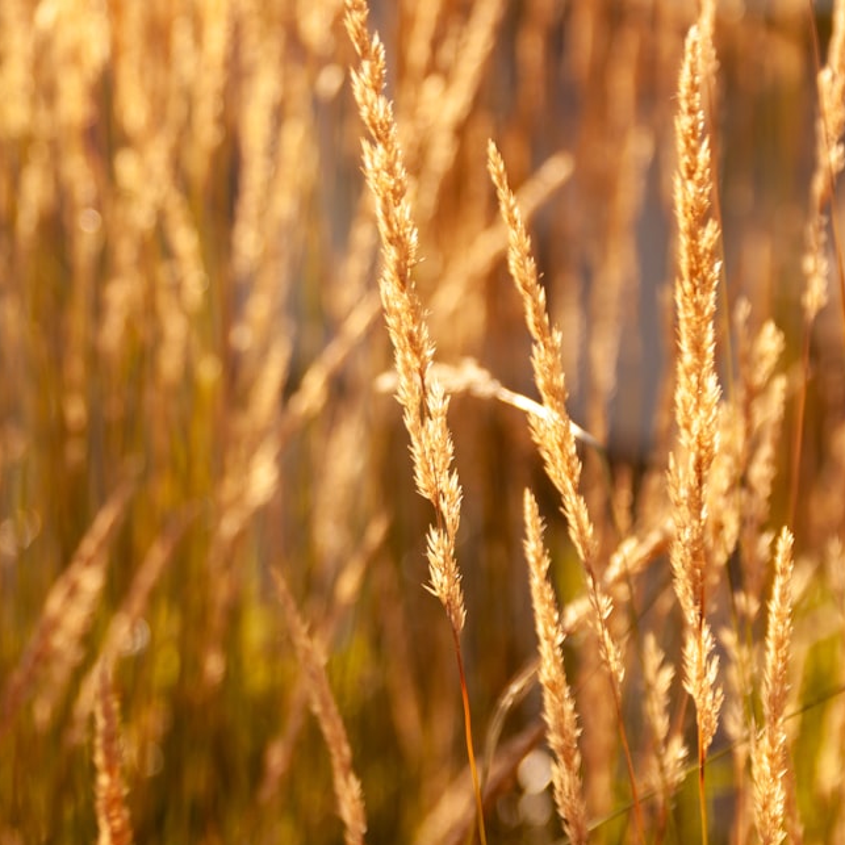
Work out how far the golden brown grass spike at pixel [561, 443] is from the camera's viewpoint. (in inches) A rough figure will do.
About 24 inches
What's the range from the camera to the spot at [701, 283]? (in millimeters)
About 598 millimeters
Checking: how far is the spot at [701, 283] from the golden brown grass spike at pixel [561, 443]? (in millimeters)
About 65 millimeters
